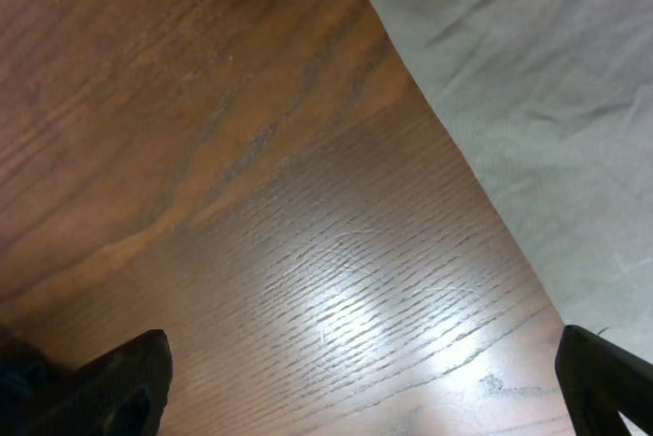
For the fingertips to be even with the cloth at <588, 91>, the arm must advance 13.0 centimetres.
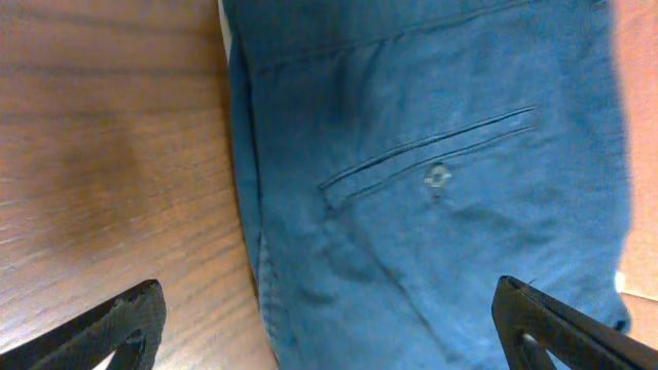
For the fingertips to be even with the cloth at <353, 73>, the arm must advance 10.7 centimetres.
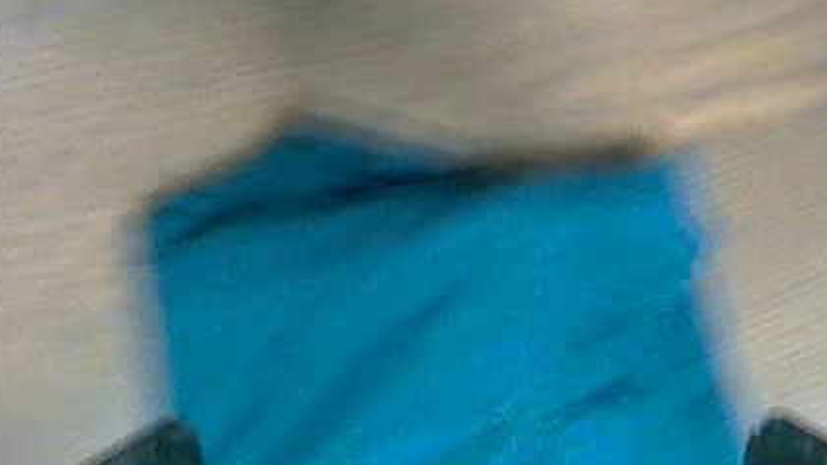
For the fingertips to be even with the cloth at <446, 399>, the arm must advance 15.8 centimetres.
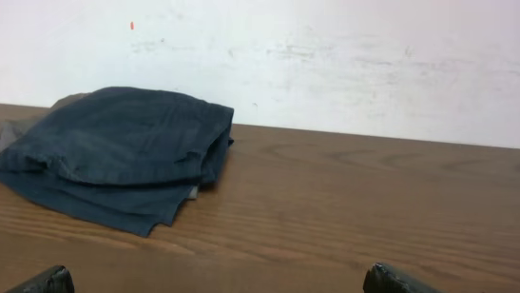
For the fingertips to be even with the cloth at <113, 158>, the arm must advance 26.6 centimetres.
